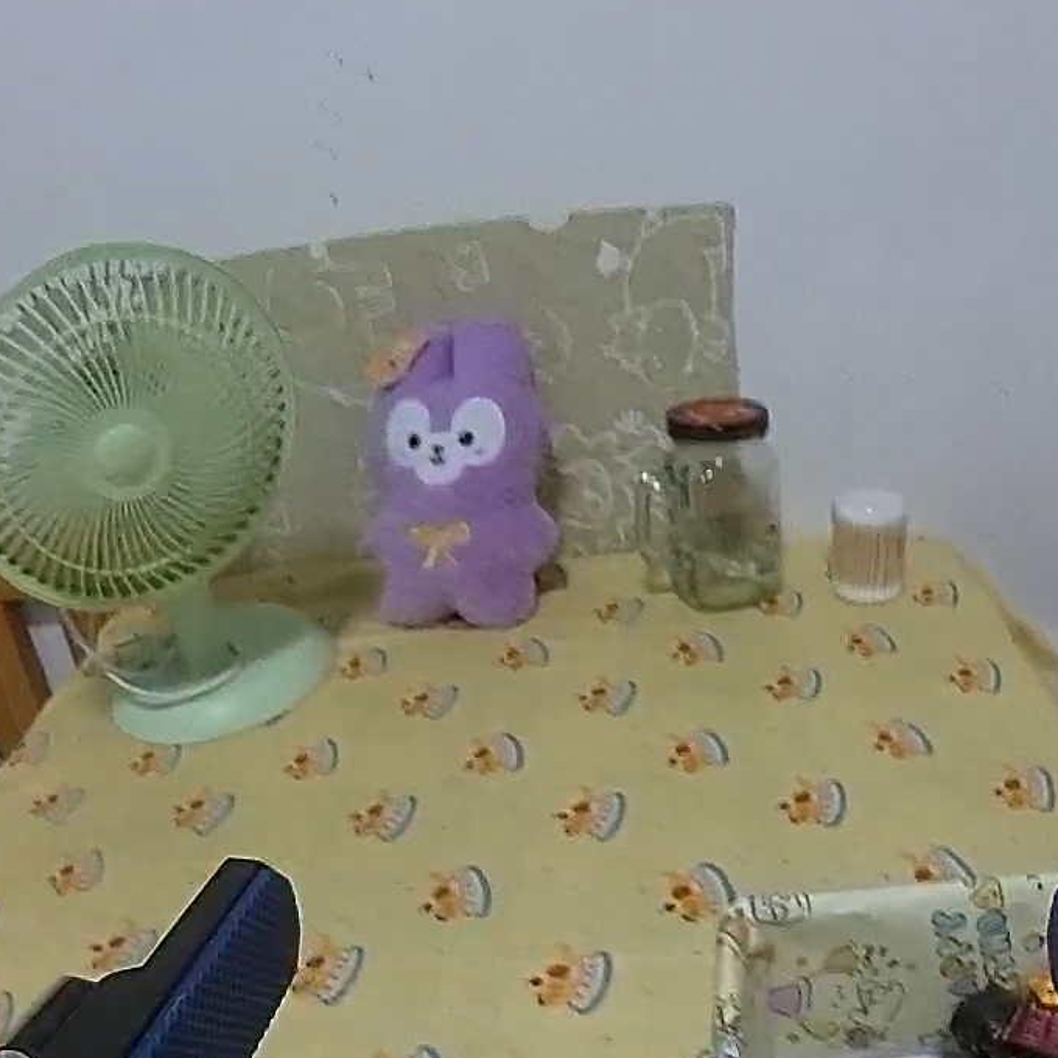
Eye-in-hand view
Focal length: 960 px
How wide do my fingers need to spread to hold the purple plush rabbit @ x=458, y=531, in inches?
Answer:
4.7
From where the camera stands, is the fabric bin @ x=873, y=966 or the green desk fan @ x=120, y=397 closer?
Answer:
fabric bin
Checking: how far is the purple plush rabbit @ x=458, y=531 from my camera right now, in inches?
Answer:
26.3
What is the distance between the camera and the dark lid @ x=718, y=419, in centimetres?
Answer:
64.7
